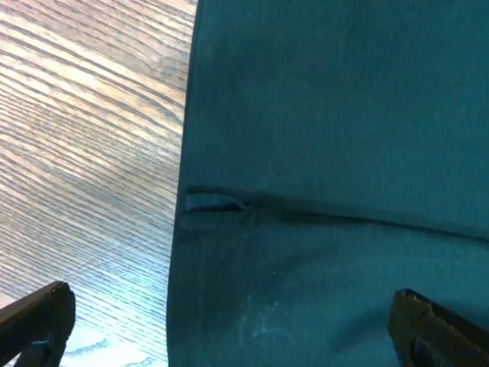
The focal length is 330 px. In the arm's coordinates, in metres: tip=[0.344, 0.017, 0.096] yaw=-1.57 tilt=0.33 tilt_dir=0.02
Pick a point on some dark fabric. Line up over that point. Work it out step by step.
Dark fabric: pixel (372, 107)
Where the gripper would land: (234, 219)
Error right in the image ≈ 0.078 m
Error up in the image ≈ 0.066 m
Image right, in the arm's axes = (cos(yaw), sin(yaw)) = (cos(-1.57), sin(-1.57)) = (0.001, -1.000)
Image up, in the arm's axes = (-sin(yaw), cos(yaw)) = (1.000, 0.001)
Move = error right * image right + error up * image up = 0.078 * (0.001, -1.000) + 0.066 * (1.000, 0.001) = (0.066, -0.078) m
Target = tip + move = (0.344, 0.017) + (0.066, -0.078) = (0.410, -0.061) m
Distance to move = sqrt(0.066^2 + (-0.078)^2) = 0.102 m
Lined up to begin with (within 0.02 m)? 0.102 >= 0.02, so no
